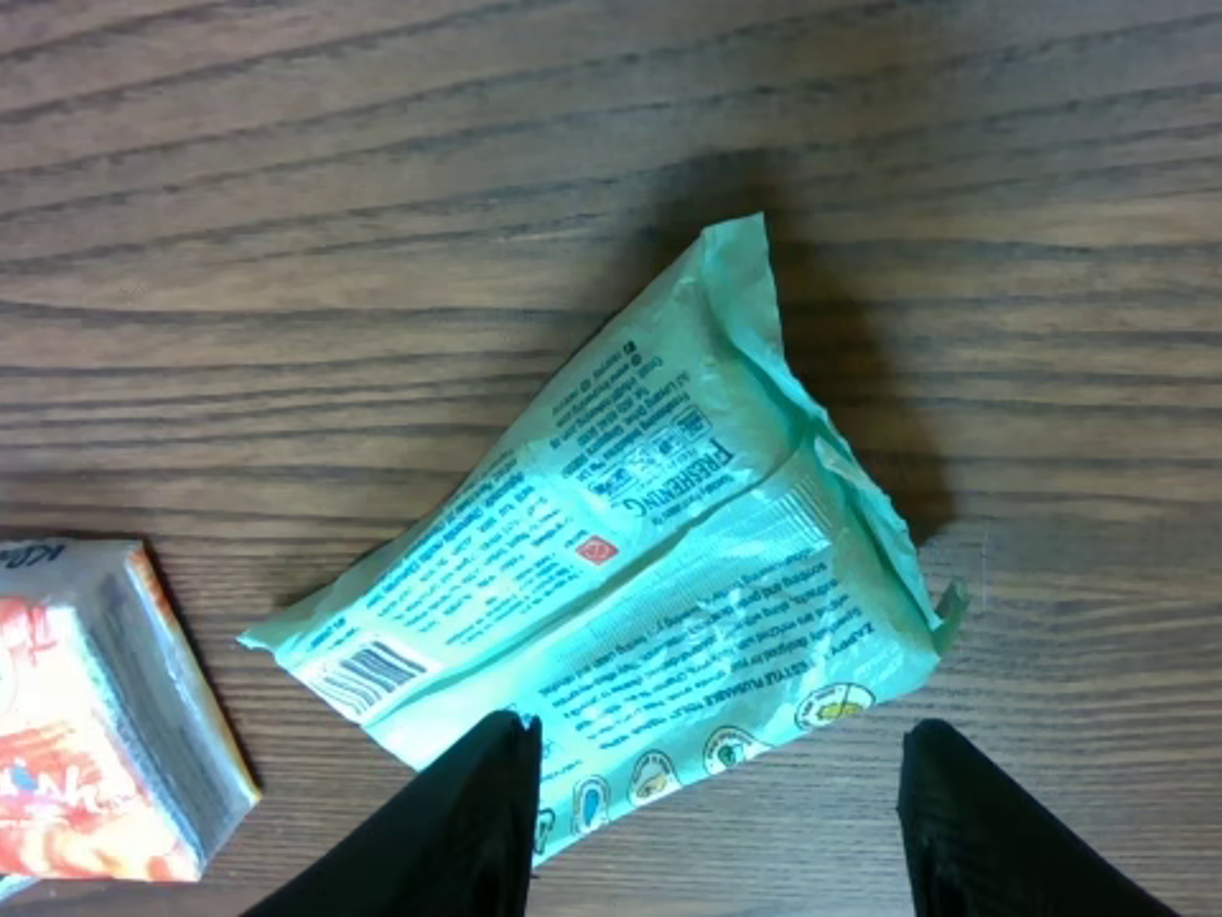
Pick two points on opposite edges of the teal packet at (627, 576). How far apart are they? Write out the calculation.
True size ≈ 6.5 cm
Edges: (504, 435), (777, 748)
Apparent size = √((777 − 504)² + (748 − 435)²) = 415 px
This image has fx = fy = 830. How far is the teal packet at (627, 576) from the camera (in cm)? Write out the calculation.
Depth = focal length × true size / apparent size = 830 × 6.5 / 415 = 13.0 cm
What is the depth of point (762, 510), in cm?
11.7
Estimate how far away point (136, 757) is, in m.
0.159
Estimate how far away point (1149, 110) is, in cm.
11.4
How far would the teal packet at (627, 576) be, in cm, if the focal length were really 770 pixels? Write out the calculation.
Depth = focal length × true size / apparent size = 770 × 6.5 / 415 = 12.1 cm
